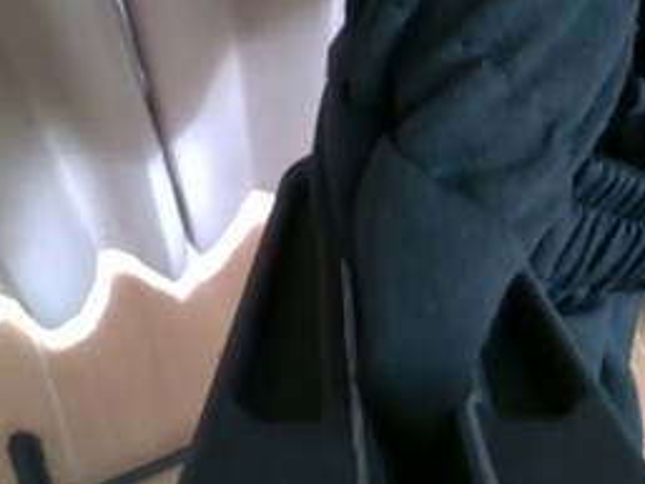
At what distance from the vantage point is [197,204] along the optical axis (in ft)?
3.65

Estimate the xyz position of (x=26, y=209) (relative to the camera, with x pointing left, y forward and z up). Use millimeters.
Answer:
(356, 970, 39)

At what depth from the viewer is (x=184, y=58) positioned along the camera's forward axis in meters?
0.84

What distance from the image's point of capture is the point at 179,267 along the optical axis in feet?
4.09

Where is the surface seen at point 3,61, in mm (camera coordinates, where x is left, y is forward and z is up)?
(300, 752, 170)

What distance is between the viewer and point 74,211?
3.433 ft

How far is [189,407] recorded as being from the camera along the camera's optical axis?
1.22 meters

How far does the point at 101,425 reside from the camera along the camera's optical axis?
3.964 feet

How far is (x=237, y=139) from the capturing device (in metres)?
1.02

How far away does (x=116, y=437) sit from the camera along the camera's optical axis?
1201 mm

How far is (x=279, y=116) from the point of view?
1.01m
